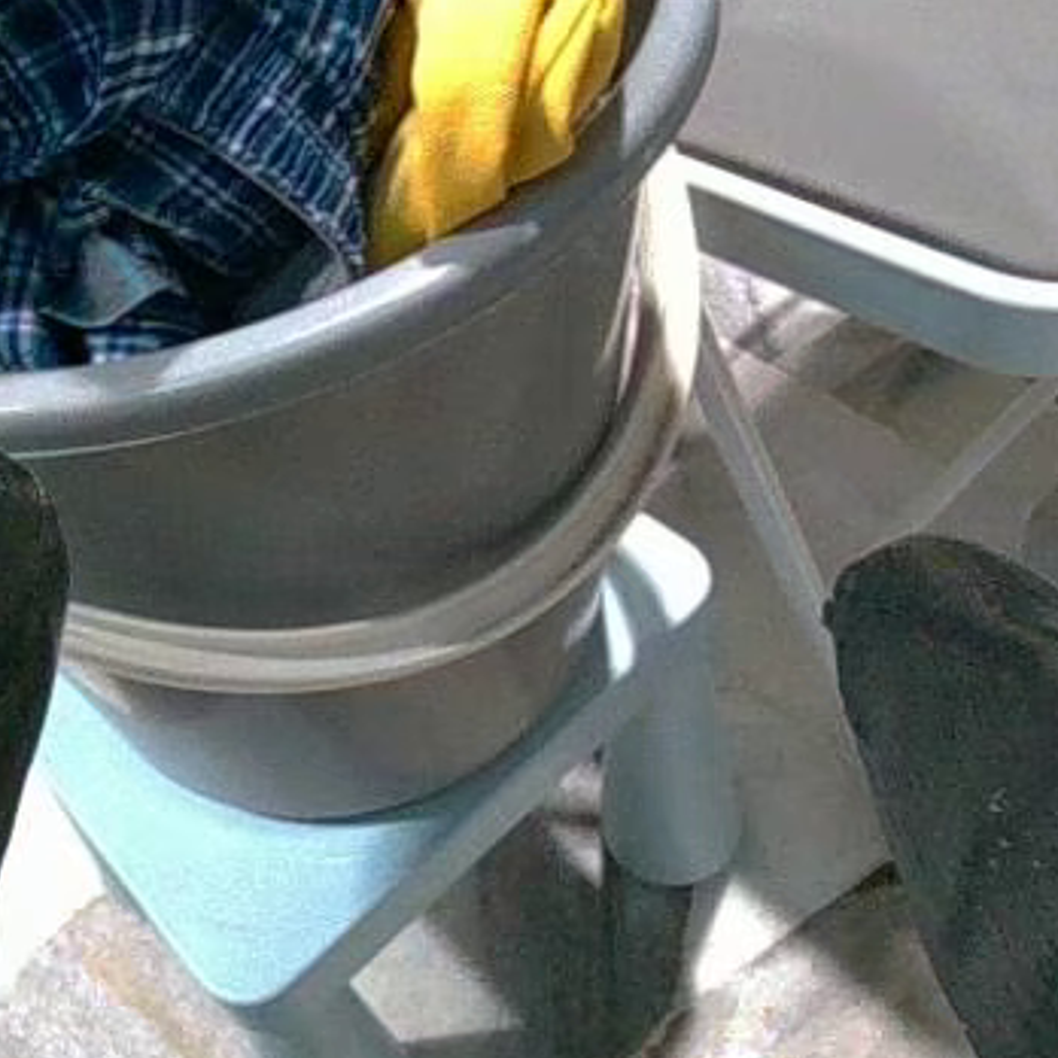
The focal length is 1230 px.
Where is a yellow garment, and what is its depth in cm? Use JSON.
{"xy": [503, 44], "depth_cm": 26.1}
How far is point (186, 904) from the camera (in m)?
0.548
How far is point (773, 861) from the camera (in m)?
0.795
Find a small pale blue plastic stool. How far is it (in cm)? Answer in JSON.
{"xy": [272, 910], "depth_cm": 53.3}
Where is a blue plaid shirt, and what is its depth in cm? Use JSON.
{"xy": [123, 59], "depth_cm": 25.0}
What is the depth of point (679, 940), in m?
0.780
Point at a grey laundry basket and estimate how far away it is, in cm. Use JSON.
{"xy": [284, 478], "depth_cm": 29.0}
